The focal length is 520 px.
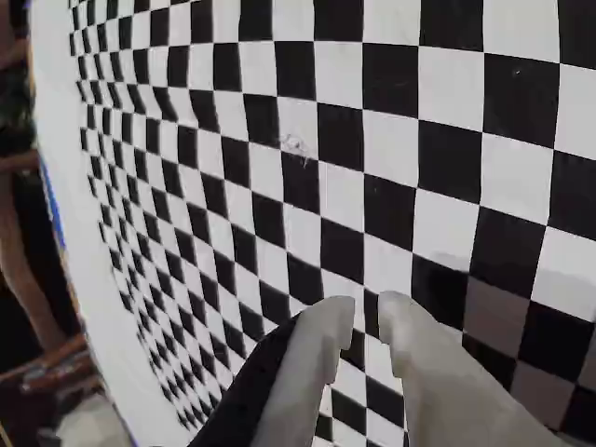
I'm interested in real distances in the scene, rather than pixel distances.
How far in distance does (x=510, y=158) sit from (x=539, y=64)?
1.01 inches

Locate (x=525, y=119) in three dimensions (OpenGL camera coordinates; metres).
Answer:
(0.045, 0.024, -0.112)

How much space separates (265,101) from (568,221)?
0.375 ft

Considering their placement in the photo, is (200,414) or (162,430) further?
(162,430)

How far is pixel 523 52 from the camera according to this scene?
0.106m

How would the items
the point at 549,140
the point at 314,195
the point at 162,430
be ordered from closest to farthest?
the point at 549,140 → the point at 314,195 → the point at 162,430

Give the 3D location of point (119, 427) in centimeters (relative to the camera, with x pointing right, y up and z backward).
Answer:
(-59.7, -57.7, -118.4)

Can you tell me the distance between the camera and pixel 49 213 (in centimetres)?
57.5

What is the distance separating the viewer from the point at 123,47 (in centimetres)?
25.4

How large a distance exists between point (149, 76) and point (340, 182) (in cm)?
13.8

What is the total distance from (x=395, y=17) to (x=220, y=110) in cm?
9.8

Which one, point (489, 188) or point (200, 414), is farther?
point (200, 414)

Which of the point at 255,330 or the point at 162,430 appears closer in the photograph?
the point at 255,330

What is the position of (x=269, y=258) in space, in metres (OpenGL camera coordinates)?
(-0.027, -0.016, -0.210)

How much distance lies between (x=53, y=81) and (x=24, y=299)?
488mm

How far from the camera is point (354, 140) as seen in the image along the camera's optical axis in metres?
0.155

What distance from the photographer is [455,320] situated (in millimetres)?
148

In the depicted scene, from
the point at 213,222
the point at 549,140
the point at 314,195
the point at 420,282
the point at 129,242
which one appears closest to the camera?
the point at 549,140

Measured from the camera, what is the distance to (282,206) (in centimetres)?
19.2

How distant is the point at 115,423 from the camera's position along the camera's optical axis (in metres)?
1.186

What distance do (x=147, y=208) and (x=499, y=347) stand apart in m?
0.229

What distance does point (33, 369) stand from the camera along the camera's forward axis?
109.1cm

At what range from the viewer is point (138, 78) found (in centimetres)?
25.0
